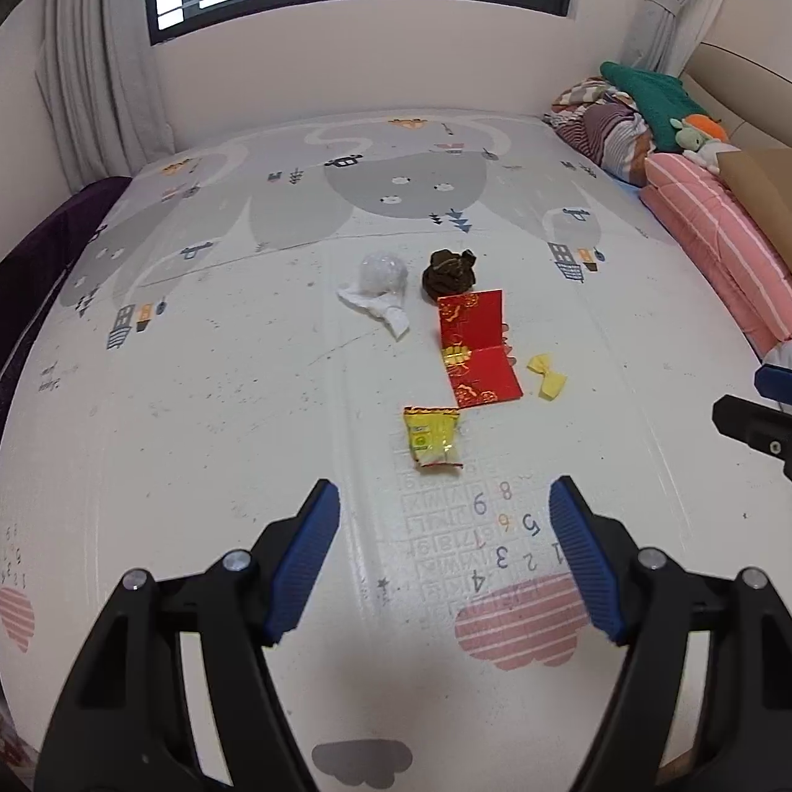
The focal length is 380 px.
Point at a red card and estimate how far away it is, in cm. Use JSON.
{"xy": [480, 374], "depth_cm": 50.1}
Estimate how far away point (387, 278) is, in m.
0.511
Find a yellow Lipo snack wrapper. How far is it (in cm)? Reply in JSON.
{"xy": [429, 426], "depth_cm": 43.2}
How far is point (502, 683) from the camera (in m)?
0.305
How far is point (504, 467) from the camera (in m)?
0.439
